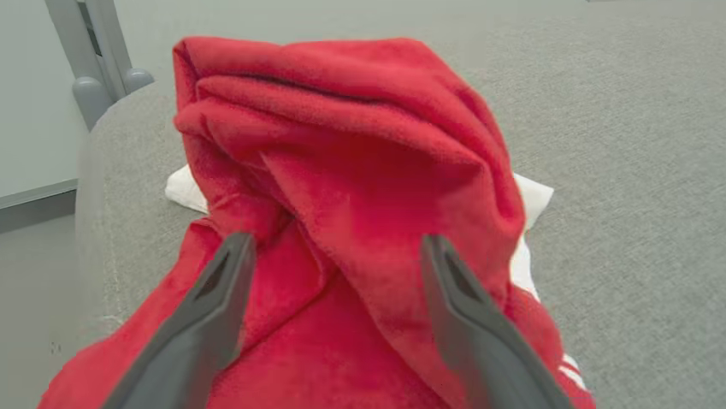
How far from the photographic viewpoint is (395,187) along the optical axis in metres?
0.131

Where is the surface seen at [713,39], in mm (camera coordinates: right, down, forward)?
(339, -159, 428)

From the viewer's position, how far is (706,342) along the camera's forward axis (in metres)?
0.177

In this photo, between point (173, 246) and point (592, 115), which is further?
point (592, 115)

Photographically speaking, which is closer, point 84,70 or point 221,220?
point 221,220

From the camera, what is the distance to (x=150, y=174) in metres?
0.253

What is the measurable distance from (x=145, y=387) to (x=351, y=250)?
77 mm

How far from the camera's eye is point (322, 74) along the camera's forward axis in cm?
12.7

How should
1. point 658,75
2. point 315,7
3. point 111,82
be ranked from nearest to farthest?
point 658,75 < point 111,82 < point 315,7

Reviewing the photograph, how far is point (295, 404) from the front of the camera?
14.3cm

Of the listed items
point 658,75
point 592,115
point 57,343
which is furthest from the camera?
point 57,343

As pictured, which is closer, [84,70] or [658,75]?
[658,75]

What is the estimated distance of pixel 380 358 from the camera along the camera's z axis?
0.154 metres

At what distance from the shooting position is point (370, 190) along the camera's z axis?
0.135 meters

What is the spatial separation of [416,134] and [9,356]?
0.634 m

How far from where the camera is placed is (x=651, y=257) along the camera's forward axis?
0.679 feet

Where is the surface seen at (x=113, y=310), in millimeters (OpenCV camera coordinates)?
(-125, 53, 197)

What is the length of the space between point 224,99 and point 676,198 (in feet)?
0.783

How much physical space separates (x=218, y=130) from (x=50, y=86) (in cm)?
56.8

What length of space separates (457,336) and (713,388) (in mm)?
145

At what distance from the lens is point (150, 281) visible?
7.84 inches

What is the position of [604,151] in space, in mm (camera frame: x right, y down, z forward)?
(145, -32, 266)

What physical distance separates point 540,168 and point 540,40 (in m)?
0.206
